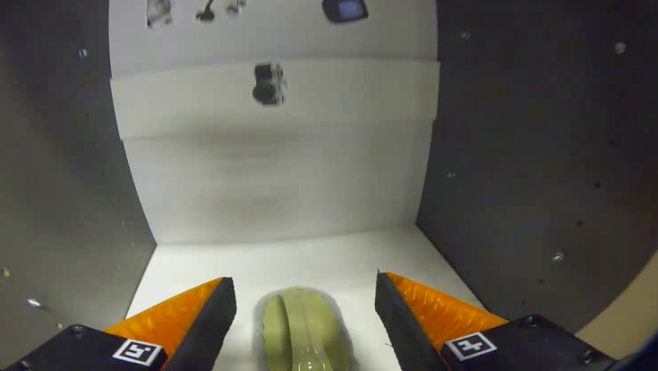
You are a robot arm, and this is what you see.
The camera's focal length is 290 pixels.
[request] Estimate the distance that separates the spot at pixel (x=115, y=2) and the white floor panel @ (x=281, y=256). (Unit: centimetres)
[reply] 34.5 centimetres
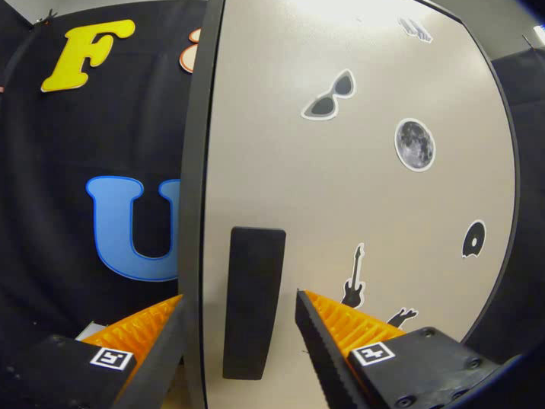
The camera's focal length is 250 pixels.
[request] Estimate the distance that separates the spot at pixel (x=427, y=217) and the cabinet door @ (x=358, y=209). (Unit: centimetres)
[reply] 7.9 centimetres
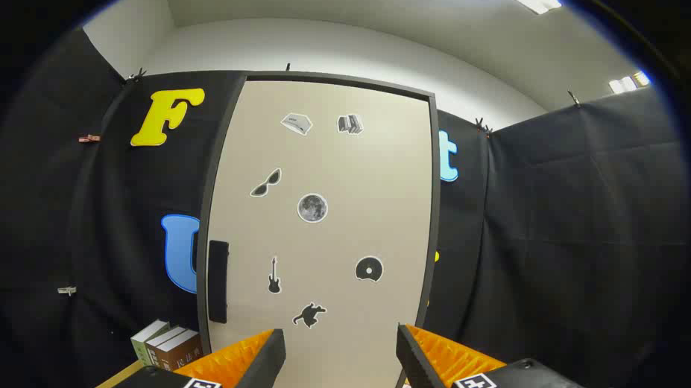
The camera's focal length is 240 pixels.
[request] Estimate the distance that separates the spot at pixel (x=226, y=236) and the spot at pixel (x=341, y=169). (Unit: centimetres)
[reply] 21.2 centimetres
